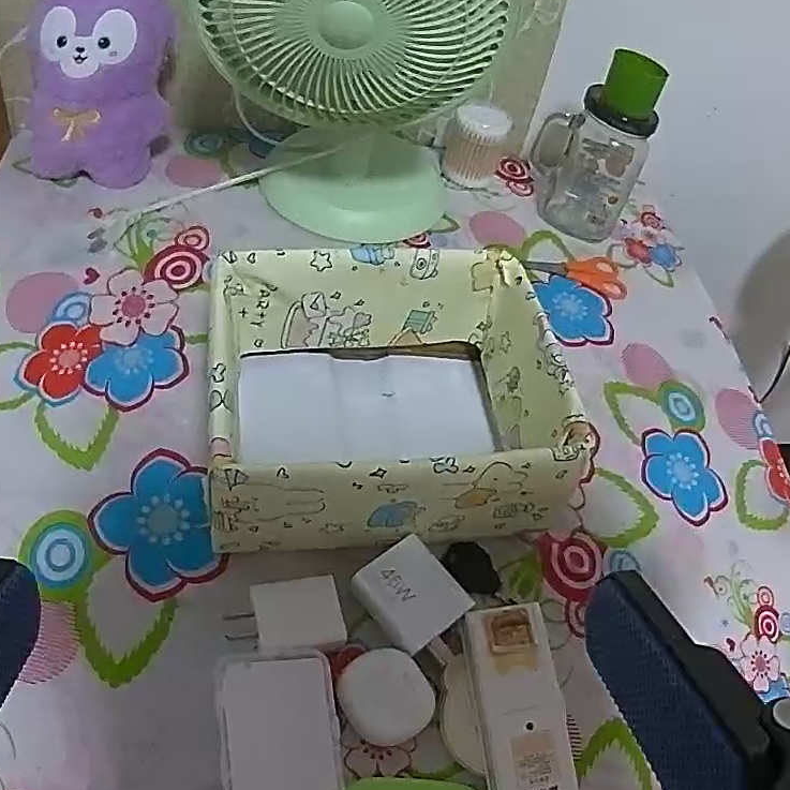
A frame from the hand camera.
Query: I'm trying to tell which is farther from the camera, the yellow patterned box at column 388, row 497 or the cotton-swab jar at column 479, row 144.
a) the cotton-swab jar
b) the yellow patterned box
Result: a
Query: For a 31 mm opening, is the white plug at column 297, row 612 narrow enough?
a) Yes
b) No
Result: b
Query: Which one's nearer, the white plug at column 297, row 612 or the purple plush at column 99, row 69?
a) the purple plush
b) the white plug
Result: b
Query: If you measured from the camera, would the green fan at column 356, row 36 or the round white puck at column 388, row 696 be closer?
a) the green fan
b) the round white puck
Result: b
